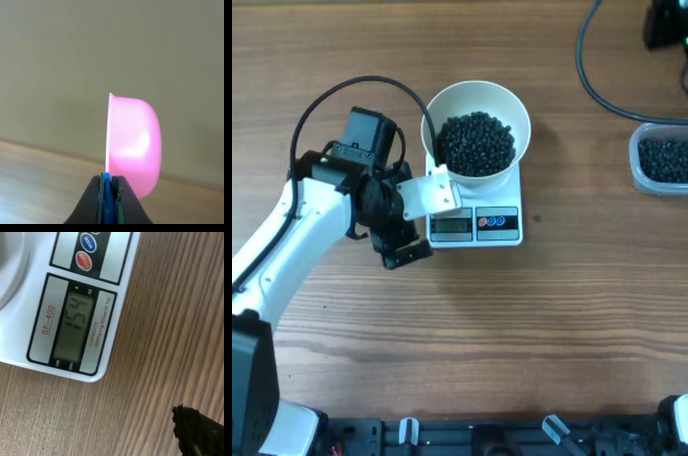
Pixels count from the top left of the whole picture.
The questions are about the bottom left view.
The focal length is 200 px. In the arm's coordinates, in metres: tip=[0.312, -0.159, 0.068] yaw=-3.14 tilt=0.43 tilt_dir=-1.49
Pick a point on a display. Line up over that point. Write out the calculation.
Display: pixel (72, 325)
Where the gripper would land: (87, 381)
Error right in the image ≈ -0.012 m
Error up in the image ≈ 0.047 m
Image right, in the arm's axes = (cos(yaw), sin(yaw)) = (cos(-3.14), sin(-3.14)) = (-1.000, -0.002)
Image up, in the arm's axes = (-sin(yaw), cos(yaw)) = (0.002, -1.000)
Move = error right × image right + error up × image up = -0.012 × (-1.000, -0.002) + 0.047 × (0.002, -1.000) = (0.012, -0.047) m
Target = tip + move = (0.312, -0.159) + (0.012, -0.047) = (0.324, -0.206) m
Distance to move = √(0.012² + (-0.047)²) = 0.049 m
Lined up to begin with (within 0.02 m)? 0.049 ≥ 0.02, so no
